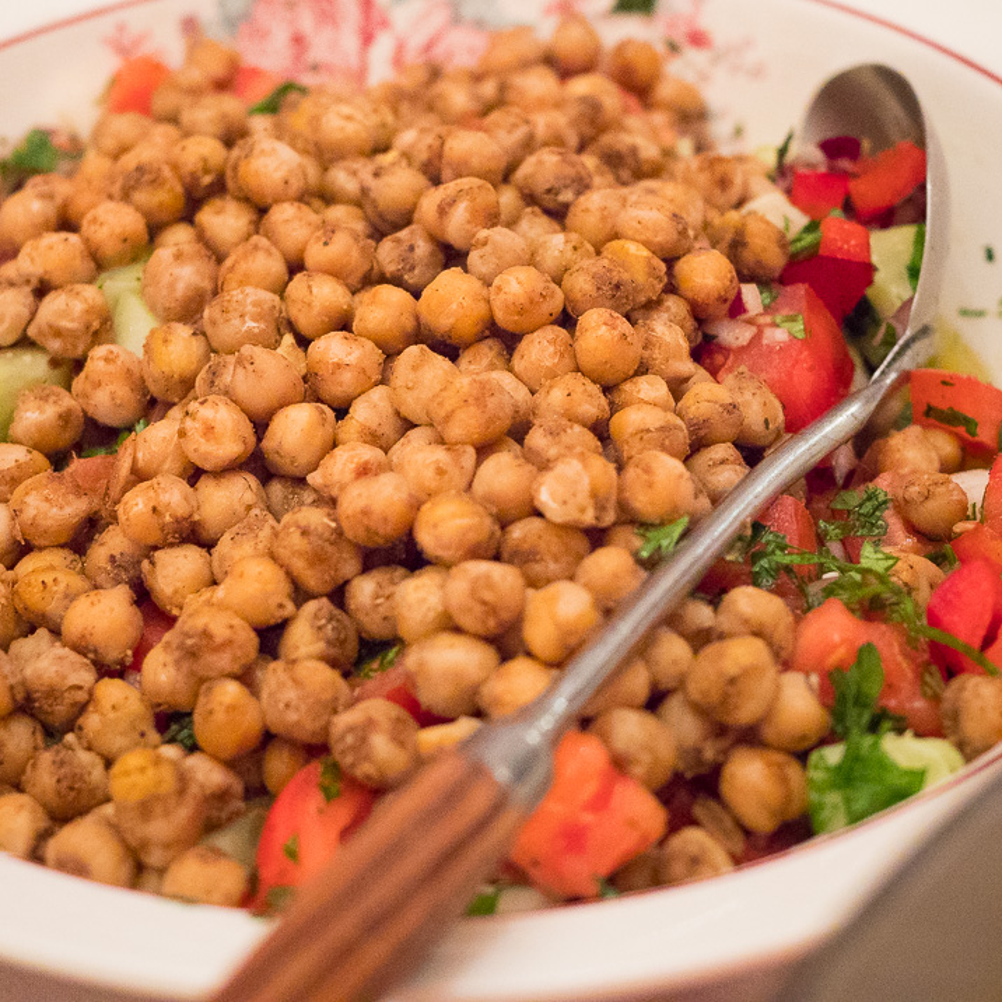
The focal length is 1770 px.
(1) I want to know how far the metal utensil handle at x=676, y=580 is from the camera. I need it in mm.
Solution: 220 mm
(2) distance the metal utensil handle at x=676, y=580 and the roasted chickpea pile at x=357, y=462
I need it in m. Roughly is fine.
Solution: 0.05 m
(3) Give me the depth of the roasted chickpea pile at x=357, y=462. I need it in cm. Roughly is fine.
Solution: 25 cm
